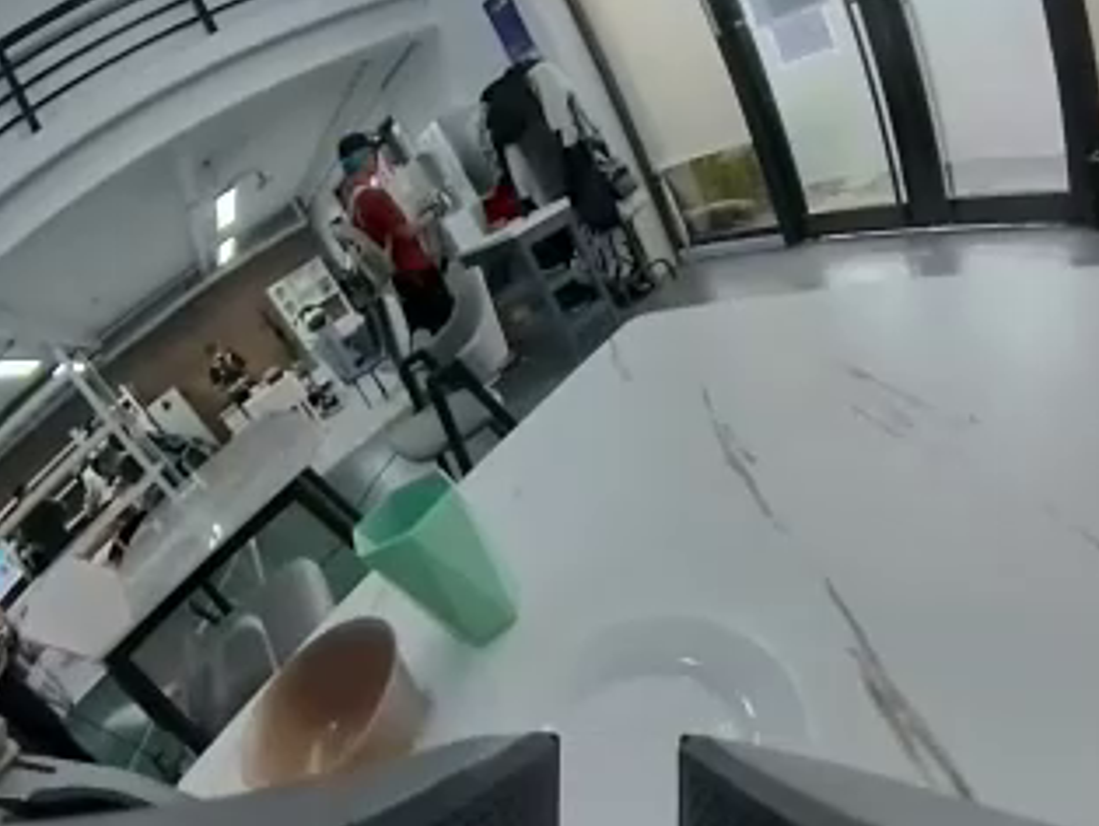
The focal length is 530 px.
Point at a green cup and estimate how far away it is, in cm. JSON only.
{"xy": [435, 558], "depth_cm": 27.1}
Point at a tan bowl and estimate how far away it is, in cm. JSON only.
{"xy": [323, 705], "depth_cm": 29.3}
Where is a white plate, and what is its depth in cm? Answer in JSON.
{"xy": [705, 677], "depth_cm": 23.4}
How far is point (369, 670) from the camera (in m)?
0.295
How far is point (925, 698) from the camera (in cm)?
18.0
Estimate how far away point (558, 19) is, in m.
2.638
